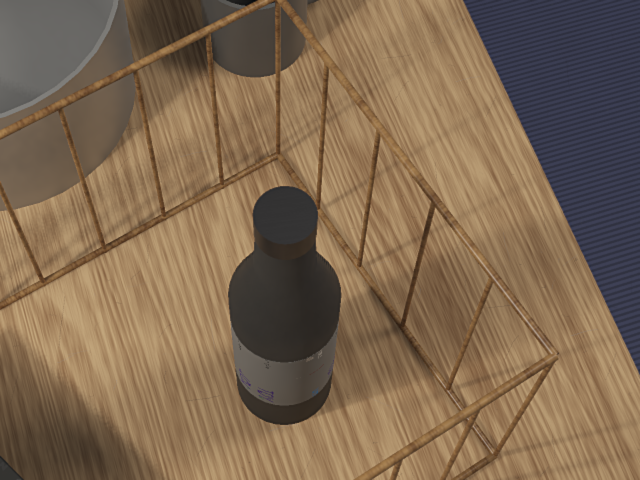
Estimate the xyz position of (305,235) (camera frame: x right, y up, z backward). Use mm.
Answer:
(-7, 2, -537)

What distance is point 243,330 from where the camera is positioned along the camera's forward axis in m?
0.61

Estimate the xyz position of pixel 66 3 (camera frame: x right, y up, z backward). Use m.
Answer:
(-0.185, 0.173, -0.865)

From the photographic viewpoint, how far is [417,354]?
0.76 meters

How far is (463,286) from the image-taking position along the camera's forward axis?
78.1 cm

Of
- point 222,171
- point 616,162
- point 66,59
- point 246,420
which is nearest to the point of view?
point 246,420

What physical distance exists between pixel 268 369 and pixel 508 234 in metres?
0.23

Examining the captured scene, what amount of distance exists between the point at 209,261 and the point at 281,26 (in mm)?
167

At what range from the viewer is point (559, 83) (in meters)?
1.92

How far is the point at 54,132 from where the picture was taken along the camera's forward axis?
0.74m

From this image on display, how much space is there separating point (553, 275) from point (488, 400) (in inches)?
9.76

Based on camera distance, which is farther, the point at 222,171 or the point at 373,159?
the point at 222,171

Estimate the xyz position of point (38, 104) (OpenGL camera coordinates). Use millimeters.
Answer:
(-167, 80, -701)

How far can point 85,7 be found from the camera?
0.86m

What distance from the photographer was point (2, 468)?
0.62 meters

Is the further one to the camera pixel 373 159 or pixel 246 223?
pixel 246 223

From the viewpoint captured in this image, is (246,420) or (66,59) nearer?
(246,420)

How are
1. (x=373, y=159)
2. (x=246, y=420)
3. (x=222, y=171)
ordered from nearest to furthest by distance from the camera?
(x=373, y=159) < (x=246, y=420) < (x=222, y=171)

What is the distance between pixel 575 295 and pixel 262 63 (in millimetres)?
269

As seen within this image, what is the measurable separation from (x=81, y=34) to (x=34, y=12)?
40 mm

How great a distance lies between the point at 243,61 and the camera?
2.722 ft

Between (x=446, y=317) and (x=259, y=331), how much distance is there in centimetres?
19.9

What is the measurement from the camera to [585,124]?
6.191 ft
